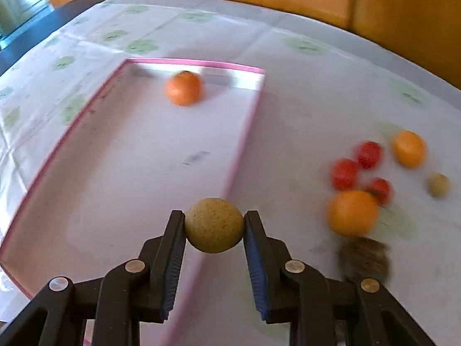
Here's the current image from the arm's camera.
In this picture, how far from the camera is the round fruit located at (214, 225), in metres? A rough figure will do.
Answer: 0.11 m
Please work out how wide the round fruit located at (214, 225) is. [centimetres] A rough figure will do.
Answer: 3 cm
